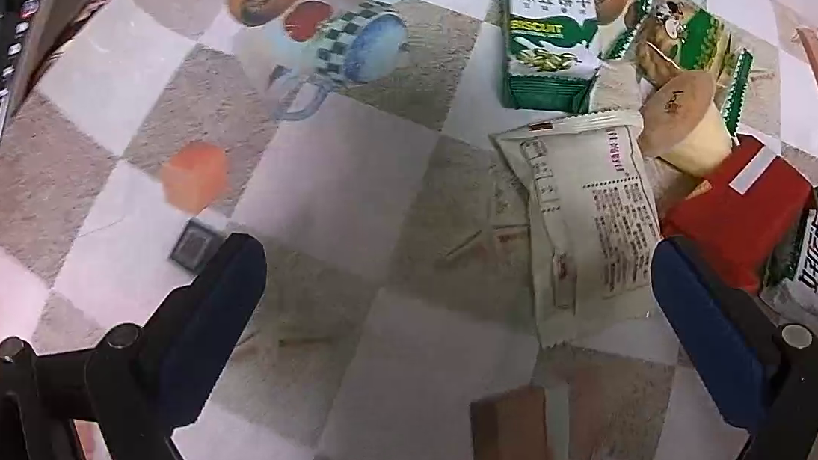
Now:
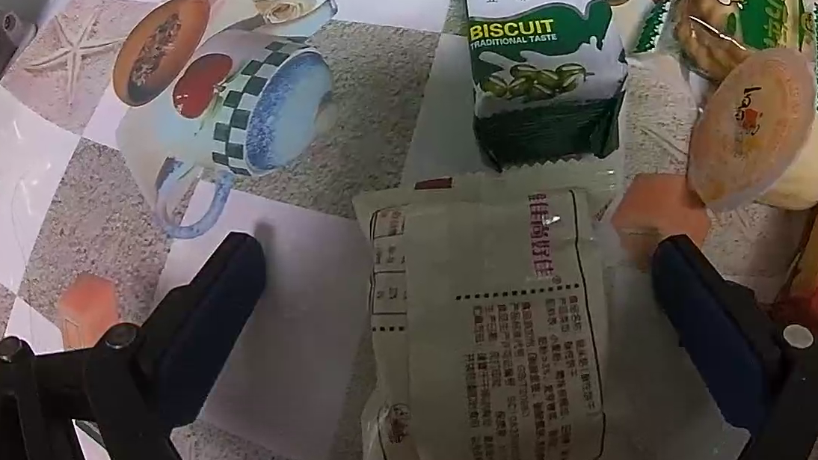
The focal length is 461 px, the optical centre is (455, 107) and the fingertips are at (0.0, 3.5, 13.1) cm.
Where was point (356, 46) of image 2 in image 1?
[425, 17]
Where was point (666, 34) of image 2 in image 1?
[630, 50]
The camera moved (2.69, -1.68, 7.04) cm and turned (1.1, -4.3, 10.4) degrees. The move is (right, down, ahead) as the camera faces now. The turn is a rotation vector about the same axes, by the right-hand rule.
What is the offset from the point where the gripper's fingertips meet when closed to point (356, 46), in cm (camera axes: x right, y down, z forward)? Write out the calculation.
Same point in image 1: (425, 17)
Lens distortion: small
Without the rotation = (425, 17) rotated by (-1.1, 4.3, -10.4) degrees = (445, 30)
Disparity in x = 445 - 356 = 89 px
Pixels from centre = 445 - 455 = -10 px
Depth = (focal length * move right - pixels from centre * move ahead) / disparity = (461 * 2.69 - (-10) * 7.04) / 89 = (1240.09 - (-70.4)) / 89 = 1310.49 / 89 = 14.7 cm
Right of the camera = (x - centre x) * depth / focal length = (356 - 455) * 14.7 / 461 = -3.2 cm
Down from the camera = (y - centre y) * depth / focal length = (46 - 107) * 14.7 / 461 = -1.9 cm
From the fingertips = (right, down, depth) - fingertips = (-3.2, -1.9, 14.7) - (0.0, 3.5, 13.1) = (-3.2, -5.4, 1.6) cm
Between the fingers? no
